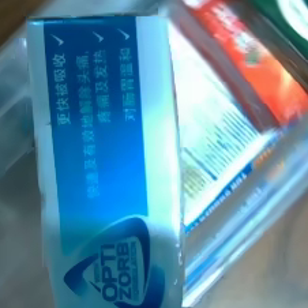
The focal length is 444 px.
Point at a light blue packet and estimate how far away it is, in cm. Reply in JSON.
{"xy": [108, 188], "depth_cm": 6.9}
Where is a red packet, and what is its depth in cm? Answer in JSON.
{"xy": [244, 45], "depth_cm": 22.4}
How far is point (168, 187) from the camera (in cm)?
7.0
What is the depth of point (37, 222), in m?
0.285
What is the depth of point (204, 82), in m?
0.241
